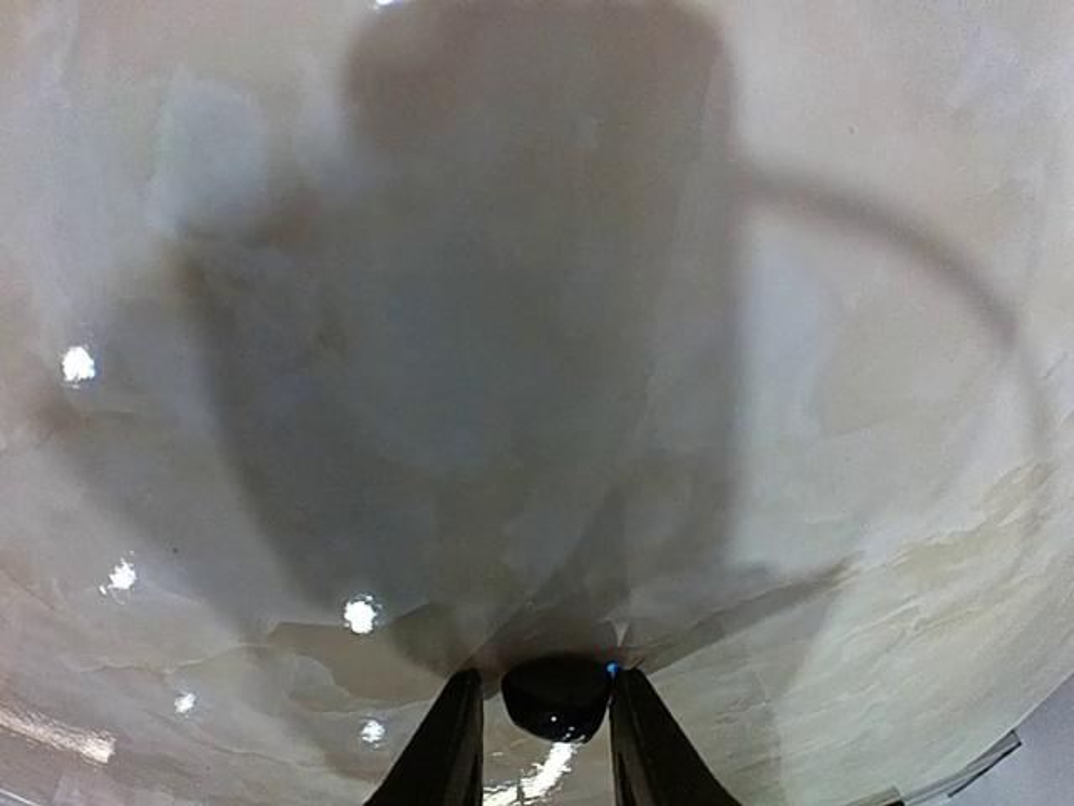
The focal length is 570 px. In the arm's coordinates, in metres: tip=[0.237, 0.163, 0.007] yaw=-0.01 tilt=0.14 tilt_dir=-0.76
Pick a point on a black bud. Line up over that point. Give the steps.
Black bud: pixel (557, 699)
Spot straight below the gripper: (546, 696)
Offset right in the picture: about 0.002 m
Offset up in the picture: about 0.007 m
Picture right, in the arm's axes = (cos(yaw), sin(yaw)) = (cos(-0.01), sin(-0.01)) = (1.000, -0.010)
Picture up, in the arm's axes = (-sin(yaw), cos(yaw)) = (0.010, 1.000)
Move = offset right * picture right + offset up * picture up = 0.002 * (1.000, -0.010) + 0.007 * (0.010, 1.000) = (0.002, 0.007) m
New position = tip + move = (0.237, 0.163) + (0.002, 0.007) = (0.239, 0.170) m
Length of the move = sqrt(0.002^2 + 0.007^2) = 0.007 m
Lined up before moving (within 0.02 m)? 0.007 < 0.02, so yes
